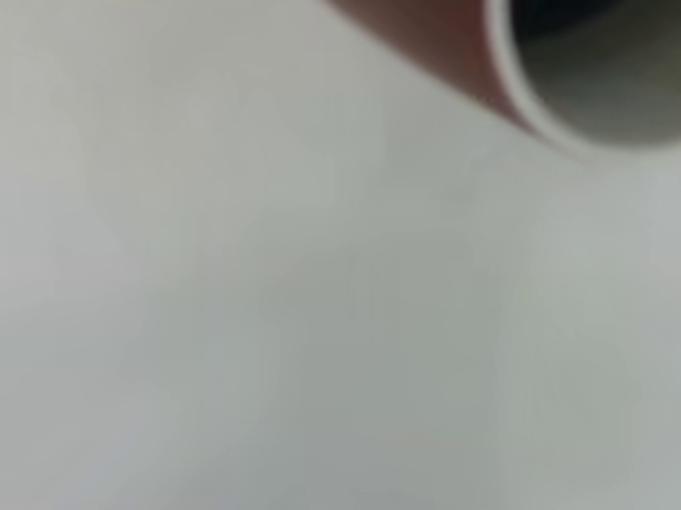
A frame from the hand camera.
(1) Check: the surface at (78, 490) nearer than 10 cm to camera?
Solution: no
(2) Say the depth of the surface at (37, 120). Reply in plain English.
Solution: 29.3 cm.
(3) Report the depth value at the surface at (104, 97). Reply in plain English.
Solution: The depth is 29.7 cm.
